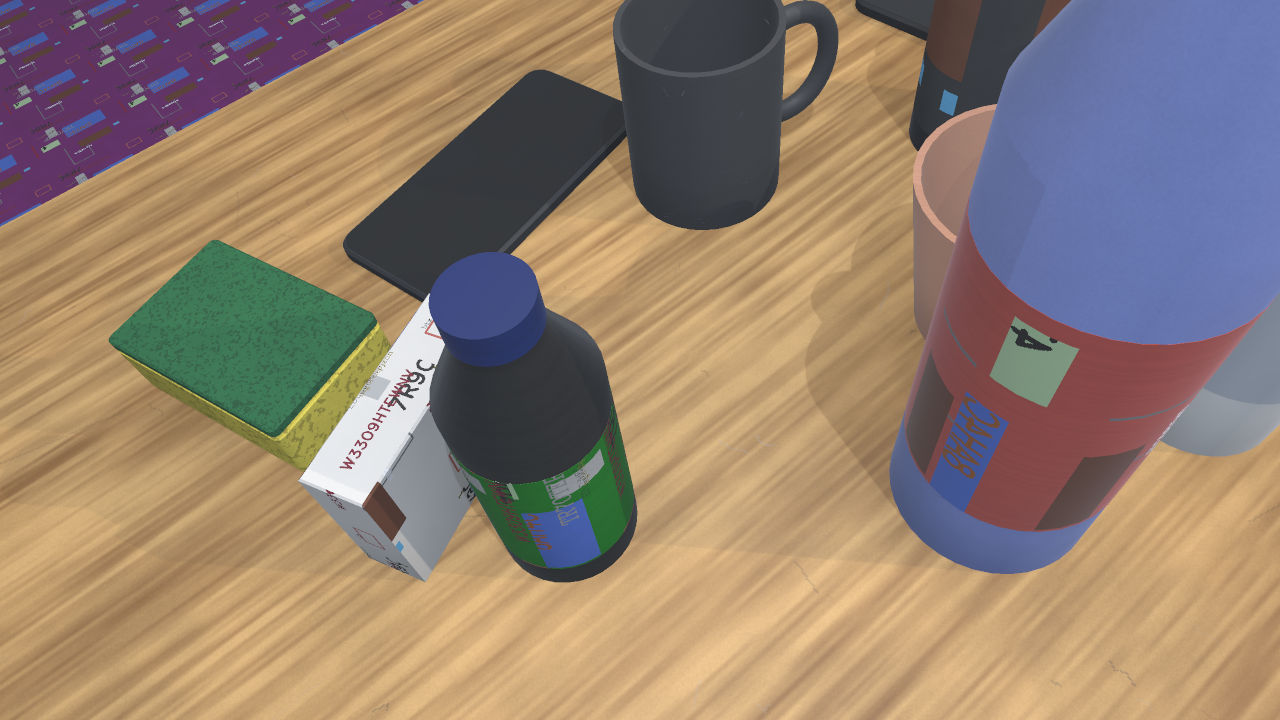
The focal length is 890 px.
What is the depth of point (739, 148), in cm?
40.0
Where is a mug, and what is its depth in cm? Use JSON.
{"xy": [712, 116], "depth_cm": 38.1}
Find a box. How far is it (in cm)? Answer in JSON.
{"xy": [394, 461], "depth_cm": 30.1}
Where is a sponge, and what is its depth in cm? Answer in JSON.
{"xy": [255, 350], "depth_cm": 37.6}
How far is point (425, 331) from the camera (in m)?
0.33
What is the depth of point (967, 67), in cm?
39.8
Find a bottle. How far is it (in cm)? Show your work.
Pixel: (530, 420)
Edges: (455, 457), (606, 374)
Apparent span = √((606 - 455)² + (457 - 374)²) = 172 px
True span ≈ 5.2 cm
Depth = focal length · true span / apparent span = 890 · 5.2 / 172 = 26.9 cm
